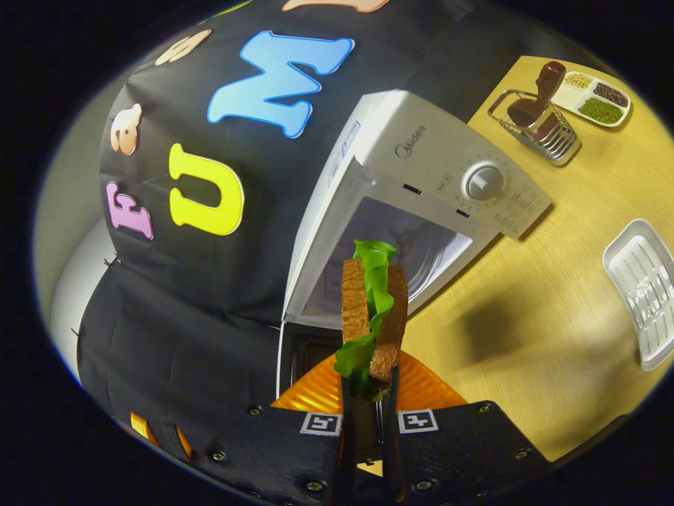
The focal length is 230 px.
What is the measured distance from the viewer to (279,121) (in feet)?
1.47

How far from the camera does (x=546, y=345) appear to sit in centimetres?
15.6

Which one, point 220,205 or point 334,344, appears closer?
point 334,344

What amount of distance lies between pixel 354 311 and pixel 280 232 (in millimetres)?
581

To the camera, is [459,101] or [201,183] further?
[201,183]

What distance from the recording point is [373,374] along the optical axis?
0.10m

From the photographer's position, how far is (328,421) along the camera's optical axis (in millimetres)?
61

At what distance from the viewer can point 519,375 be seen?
17.2 cm

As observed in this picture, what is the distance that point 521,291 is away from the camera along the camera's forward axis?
22.3 cm

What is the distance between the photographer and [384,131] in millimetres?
144

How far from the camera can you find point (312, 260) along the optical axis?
0.29m

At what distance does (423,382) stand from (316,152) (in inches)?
21.82

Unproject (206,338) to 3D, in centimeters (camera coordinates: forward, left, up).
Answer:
(85.2, 62.4, -43.8)

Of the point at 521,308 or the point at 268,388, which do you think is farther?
the point at 268,388

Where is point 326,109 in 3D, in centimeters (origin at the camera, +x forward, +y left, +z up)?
(42.2, 3.8, 37.7)

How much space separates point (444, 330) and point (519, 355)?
6.45 inches

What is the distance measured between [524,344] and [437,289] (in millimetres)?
200
